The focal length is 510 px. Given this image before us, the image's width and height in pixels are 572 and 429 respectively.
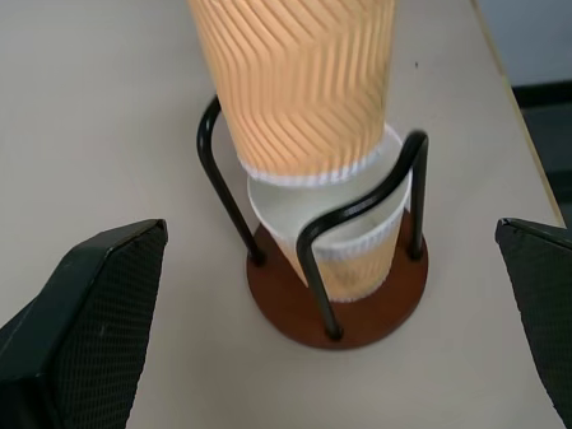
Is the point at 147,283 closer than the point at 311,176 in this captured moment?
Yes

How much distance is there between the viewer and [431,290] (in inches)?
10.85

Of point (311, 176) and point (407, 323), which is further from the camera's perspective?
point (407, 323)

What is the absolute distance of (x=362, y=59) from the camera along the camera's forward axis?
146mm

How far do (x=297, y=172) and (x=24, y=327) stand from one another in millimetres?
119

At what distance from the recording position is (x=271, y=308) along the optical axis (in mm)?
278

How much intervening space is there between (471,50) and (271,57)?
269mm

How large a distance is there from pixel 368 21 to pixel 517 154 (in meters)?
0.210

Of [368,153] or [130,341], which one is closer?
[130,341]

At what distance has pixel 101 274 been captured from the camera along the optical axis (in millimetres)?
72

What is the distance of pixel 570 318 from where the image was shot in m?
0.079

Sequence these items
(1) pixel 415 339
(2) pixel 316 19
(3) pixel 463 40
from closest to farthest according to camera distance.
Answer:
1. (2) pixel 316 19
2. (1) pixel 415 339
3. (3) pixel 463 40

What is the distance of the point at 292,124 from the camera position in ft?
0.517

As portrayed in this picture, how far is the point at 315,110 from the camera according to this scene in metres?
0.153

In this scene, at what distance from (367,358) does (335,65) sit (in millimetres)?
171

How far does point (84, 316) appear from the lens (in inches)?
2.61

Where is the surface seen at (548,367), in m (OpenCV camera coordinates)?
(0.045, 0.026, 0.086)

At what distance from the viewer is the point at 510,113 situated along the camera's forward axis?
1.072 feet

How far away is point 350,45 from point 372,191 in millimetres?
56

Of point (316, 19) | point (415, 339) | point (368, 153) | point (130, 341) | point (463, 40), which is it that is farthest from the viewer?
point (463, 40)

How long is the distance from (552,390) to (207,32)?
12.4cm

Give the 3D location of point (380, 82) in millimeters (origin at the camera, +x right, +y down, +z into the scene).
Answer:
(30, -42, 158)

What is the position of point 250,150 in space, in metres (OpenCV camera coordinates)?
(-0.012, -0.022, 0.173)
